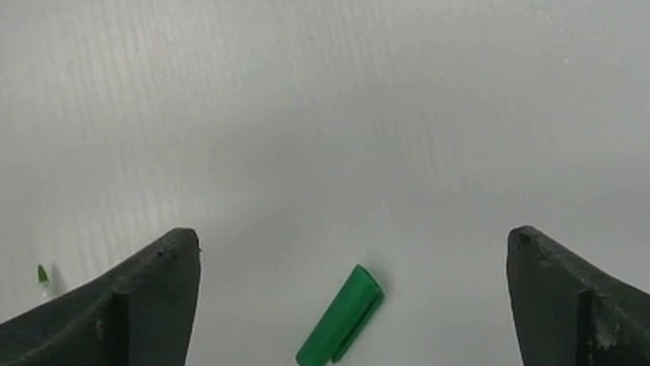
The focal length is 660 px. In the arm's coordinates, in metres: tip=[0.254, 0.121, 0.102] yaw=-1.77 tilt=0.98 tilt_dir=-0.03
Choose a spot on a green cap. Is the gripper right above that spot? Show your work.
Green cap: pixel (338, 318)
Where the gripper would land: (413, 233)
Error right in the picture ~ -0.027 m
Error up in the picture ~ -0.030 m
Picture right, in the arm's axes = (cos(yaw), sin(yaw)) = (cos(-1.77), sin(-1.77)) = (-0.198, -0.980)
Picture up, in the arm's axes = (-sin(yaw), cos(yaw)) = (0.980, -0.198)
Move = error right * picture right + error up * picture up = -0.027 * (-0.198, -0.980) + (-0.030) * (0.980, -0.198) = (-0.024, 0.032) m
Target = tip + move = (0.254, 0.121) + (-0.024, 0.032) = (0.230, 0.153) m
Length of the move = sqrt((-0.024)**2 + 0.032**2) = 0.040 m
Lined up (within 0.02 m)? 0.040 >= 0.02, so no
